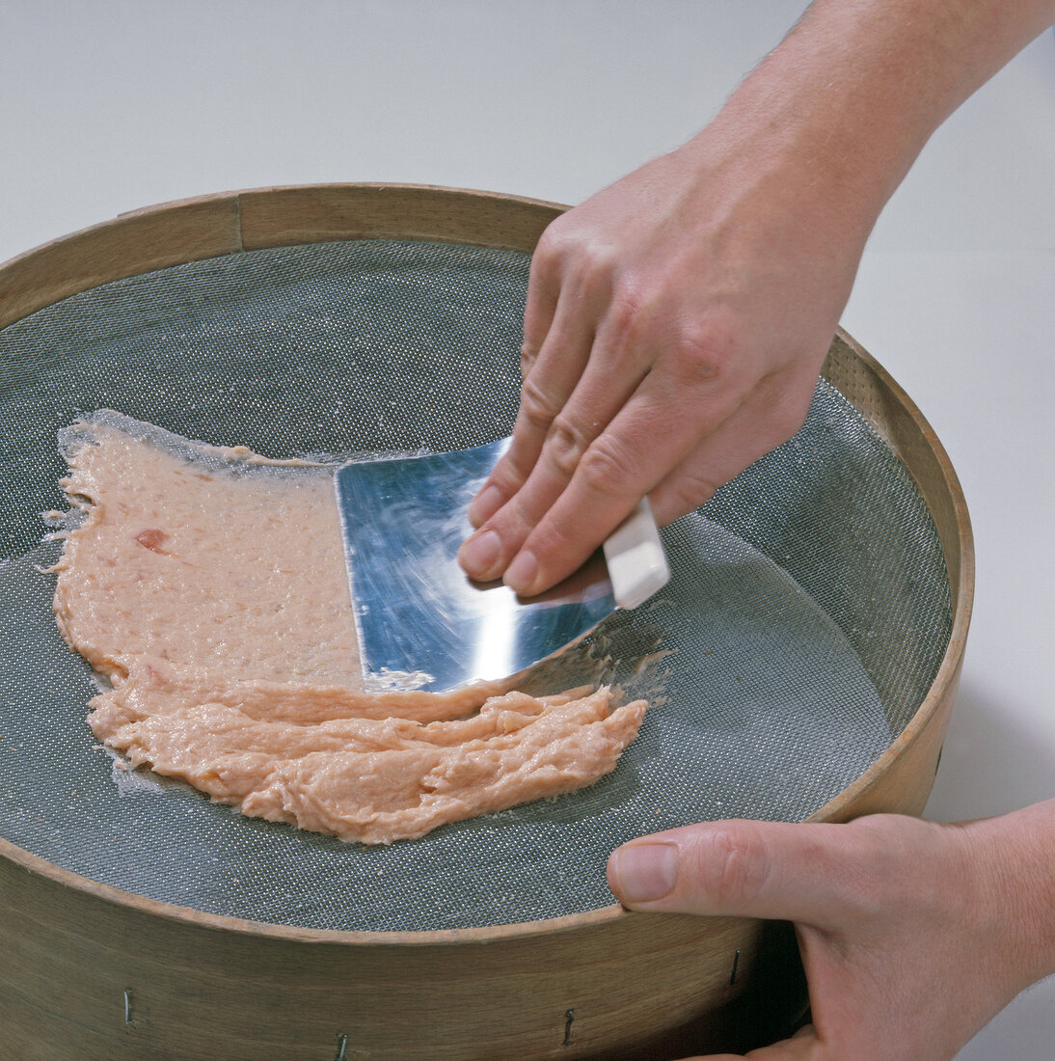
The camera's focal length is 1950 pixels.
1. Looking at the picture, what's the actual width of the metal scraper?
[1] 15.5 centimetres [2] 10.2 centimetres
[2] 10.2 centimetres
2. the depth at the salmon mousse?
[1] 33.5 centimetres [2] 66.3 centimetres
[2] 66.3 centimetres
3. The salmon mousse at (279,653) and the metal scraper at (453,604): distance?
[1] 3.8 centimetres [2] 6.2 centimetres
[2] 6.2 centimetres
